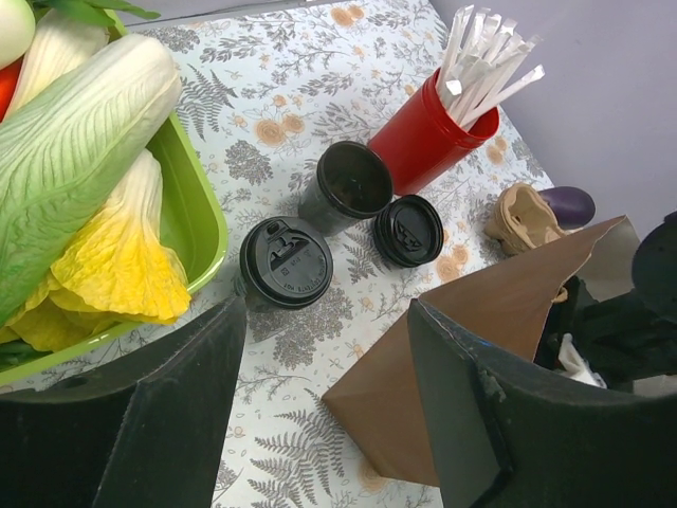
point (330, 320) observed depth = 49.3 centimetres
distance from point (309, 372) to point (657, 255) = 34.0 centimetres
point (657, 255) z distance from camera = 20.7 centimetres
